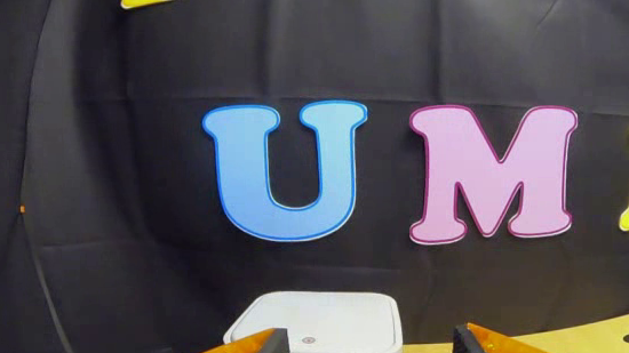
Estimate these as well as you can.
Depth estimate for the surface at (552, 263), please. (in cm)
67.5
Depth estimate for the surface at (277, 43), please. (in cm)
70.4
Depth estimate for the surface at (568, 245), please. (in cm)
66.0
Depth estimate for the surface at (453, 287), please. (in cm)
72.6
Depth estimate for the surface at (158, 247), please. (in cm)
80.4
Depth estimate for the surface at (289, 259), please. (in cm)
76.4
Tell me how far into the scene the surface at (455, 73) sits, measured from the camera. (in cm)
65.6
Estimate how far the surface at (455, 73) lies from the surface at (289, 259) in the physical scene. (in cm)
55.6
